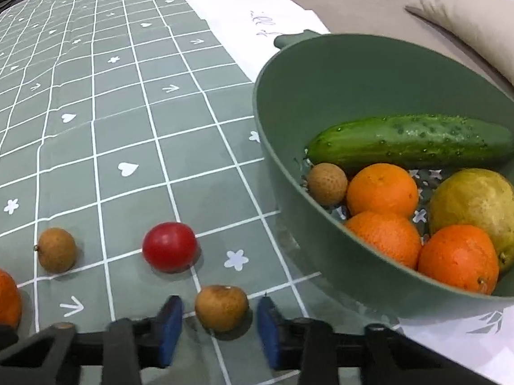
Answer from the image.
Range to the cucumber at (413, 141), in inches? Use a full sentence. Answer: The cucumber at (413, 141) lies at roughly 6.9 in from the camera.
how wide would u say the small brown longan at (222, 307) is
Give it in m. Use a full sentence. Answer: To fit around the small brown longan at (222, 307), the fingers should spread 0.026 m.
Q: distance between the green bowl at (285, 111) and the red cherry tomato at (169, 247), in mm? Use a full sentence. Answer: Measured point to point, the green bowl at (285, 111) and the red cherry tomato at (169, 247) are 102 mm apart.
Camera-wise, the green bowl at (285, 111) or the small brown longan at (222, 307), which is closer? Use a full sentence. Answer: Looking at the green bowl at (285, 111) and the small brown longan at (222, 307), the camera sits closer to the small brown longan.
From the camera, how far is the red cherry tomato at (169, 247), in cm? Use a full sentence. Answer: Along the camera's viewing axis, the red cherry tomato at (169, 247) is 17.5 cm out.
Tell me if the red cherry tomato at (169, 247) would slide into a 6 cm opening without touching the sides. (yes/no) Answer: yes
